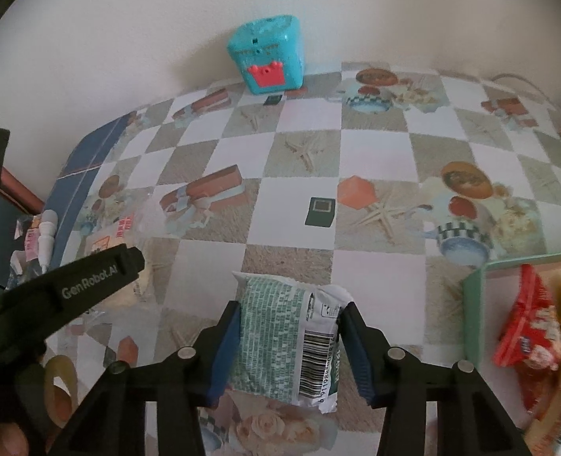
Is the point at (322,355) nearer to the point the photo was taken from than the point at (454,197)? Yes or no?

Yes

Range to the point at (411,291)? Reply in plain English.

Around 141 millimeters.

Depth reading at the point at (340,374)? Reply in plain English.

Looks like 129 millimeters.

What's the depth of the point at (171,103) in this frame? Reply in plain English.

About 346 millimeters from the camera.

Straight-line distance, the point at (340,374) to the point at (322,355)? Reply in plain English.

Roughly 55 millimeters in a straight line.

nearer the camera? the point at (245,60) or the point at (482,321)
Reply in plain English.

The point at (482,321) is nearer.

